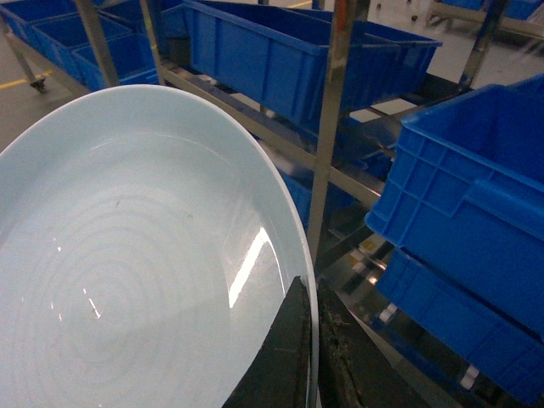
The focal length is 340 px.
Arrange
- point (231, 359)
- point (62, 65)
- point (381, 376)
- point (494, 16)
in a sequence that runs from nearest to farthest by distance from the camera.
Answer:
point (381, 376) → point (231, 359) → point (494, 16) → point (62, 65)

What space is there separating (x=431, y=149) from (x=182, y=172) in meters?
0.328

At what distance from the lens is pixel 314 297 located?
0.279 ft

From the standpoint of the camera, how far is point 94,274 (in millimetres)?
134

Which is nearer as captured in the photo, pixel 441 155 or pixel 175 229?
pixel 175 229

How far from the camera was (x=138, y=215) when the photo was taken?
0.446ft

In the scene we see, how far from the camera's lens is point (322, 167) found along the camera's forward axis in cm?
67.1

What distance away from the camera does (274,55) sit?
0.723m

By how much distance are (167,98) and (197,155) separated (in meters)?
0.023

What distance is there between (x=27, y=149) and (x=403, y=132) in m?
0.374

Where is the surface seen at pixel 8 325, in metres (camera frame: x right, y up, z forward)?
(-0.107, -0.045, 0.134)

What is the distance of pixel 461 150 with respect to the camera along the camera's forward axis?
35.2cm

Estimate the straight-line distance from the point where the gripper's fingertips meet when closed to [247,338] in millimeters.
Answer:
25

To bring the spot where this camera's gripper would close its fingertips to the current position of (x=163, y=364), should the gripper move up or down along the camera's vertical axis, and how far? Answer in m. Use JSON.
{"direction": "down", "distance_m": 0.028}

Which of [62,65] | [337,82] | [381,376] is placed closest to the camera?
[381,376]

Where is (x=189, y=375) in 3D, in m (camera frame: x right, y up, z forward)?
(-0.029, -0.053, 0.109)

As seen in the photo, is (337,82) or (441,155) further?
(337,82)

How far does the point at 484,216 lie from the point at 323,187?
37.9 centimetres

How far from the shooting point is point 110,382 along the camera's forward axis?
11.6 cm

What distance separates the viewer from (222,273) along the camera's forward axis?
11.8 cm

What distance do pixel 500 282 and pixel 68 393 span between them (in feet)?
1.343

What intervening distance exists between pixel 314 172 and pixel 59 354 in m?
0.605

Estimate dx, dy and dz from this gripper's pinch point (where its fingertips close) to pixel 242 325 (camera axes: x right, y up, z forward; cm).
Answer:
(-2.0, -1.3, 0.7)

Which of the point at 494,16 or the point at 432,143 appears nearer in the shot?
the point at 432,143

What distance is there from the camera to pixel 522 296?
1.192 ft

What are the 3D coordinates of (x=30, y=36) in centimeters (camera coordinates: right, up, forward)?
(-131.0, 93.0, 177.5)

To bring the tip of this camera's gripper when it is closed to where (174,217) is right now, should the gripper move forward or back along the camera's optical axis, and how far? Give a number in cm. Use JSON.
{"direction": "forward", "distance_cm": 3.0}
